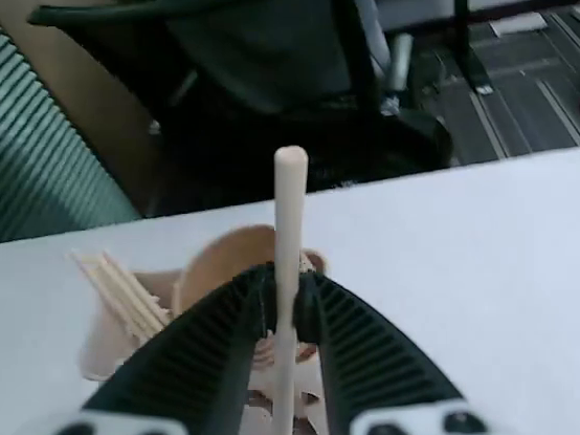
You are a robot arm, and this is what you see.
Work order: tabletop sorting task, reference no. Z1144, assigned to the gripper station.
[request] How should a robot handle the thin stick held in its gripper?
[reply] It should grip the stick firmly but gently and keep it steady so that it doesn't slip or snap.
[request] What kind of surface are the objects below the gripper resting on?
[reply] They are resting on a plain white tabletop.
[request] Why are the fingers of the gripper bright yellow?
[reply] The gripper's fingers aren't yellow; they are black.
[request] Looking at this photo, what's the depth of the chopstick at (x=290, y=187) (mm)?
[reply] 122
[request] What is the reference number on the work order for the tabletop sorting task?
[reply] The reference number is Z1144.
